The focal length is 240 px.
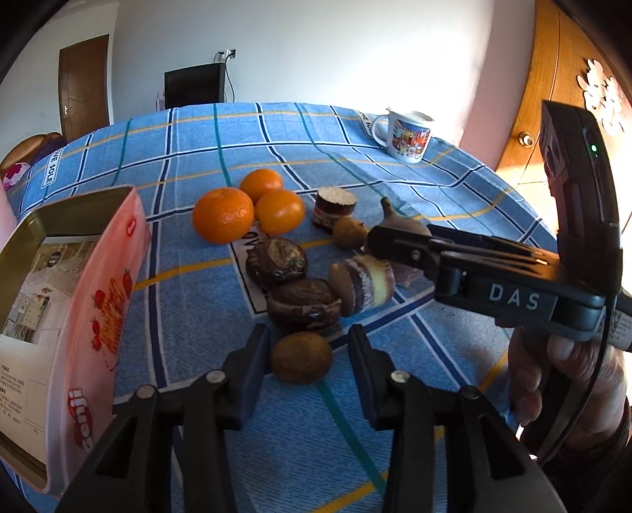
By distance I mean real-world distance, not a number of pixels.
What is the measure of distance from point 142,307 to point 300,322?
0.324 ft

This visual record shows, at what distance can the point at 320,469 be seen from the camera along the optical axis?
80mm

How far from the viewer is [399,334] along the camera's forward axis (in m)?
0.138

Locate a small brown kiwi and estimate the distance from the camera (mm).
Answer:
(302, 357), 101 mm

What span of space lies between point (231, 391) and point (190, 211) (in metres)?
0.173

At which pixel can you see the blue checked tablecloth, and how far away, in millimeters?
(198, 150), 292 millimeters

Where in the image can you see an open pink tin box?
(79, 300)

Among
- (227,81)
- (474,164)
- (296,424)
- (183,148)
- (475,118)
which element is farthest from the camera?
(227,81)

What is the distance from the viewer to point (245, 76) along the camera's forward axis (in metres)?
1.150

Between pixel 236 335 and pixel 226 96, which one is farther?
pixel 226 96

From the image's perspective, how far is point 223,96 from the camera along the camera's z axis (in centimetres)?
117.3

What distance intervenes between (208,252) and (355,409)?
0.452 ft

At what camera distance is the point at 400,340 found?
5.31 inches

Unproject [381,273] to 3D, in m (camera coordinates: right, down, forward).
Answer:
(0.040, 0.002, 0.130)

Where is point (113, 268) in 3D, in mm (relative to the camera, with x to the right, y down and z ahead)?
(-113, -1, 106)

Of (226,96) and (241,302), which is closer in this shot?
(241,302)

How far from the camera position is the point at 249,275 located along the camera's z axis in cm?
14.5

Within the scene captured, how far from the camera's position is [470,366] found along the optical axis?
12.5 cm

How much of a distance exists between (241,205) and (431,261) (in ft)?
0.414

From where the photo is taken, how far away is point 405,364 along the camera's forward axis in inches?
4.86
